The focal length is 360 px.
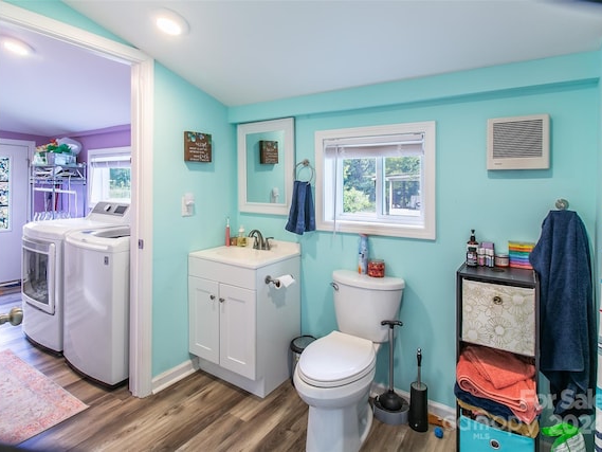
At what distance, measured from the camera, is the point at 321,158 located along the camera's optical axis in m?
2.44

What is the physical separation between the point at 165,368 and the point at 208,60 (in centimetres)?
199

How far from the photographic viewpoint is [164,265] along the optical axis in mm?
2329

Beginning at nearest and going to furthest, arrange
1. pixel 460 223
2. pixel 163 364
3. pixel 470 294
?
pixel 470 294 → pixel 460 223 → pixel 163 364

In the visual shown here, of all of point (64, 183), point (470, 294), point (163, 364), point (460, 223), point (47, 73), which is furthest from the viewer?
point (64, 183)

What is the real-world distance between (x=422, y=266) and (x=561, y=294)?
68cm

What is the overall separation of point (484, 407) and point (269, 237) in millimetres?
1690

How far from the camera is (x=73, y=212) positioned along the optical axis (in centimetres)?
444

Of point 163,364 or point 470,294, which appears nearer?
point 470,294

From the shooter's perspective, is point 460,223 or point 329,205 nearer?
point 460,223

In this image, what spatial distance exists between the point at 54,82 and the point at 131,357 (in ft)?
7.76

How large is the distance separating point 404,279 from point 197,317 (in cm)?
140

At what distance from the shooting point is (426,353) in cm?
211

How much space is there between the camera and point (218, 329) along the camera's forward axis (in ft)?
7.63

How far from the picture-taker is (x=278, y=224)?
8.82 feet

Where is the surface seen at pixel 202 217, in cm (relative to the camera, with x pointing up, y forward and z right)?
(6, 259, -72)

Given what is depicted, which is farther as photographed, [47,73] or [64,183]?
[64,183]

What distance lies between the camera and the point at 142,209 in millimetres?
2188

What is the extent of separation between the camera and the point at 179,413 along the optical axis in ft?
6.82

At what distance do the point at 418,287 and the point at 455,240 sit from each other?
1.12ft

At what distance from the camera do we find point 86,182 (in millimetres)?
4259

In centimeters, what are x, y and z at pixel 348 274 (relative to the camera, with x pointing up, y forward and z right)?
(-30, 221, 29)

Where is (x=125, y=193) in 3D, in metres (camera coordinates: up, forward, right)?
(0.37, 3.96, -1.97)
